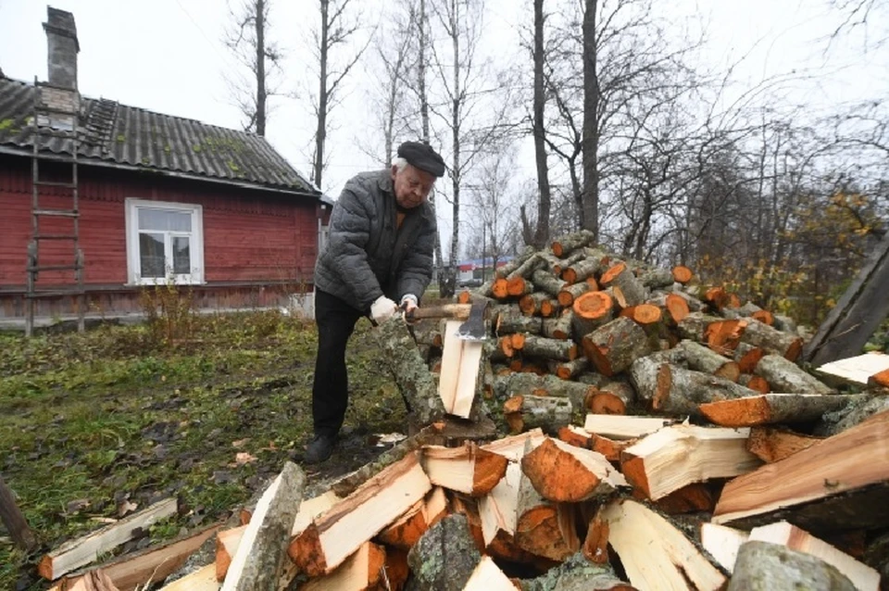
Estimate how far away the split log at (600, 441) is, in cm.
190.1
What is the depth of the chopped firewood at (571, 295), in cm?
417.6
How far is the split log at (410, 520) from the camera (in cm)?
151.6
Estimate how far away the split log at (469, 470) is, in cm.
160.6
